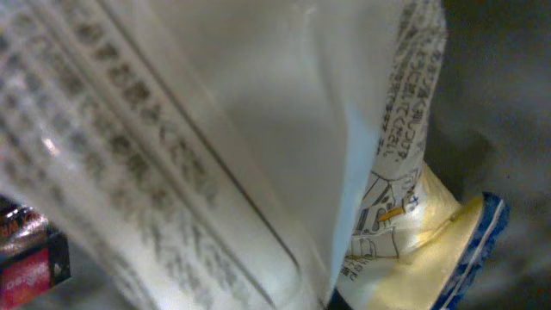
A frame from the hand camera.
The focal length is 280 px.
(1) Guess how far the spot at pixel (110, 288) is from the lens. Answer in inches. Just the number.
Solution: 4.0
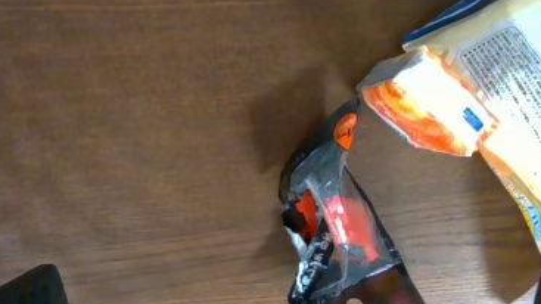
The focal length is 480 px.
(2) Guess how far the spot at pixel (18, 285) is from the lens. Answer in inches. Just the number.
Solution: 3.4
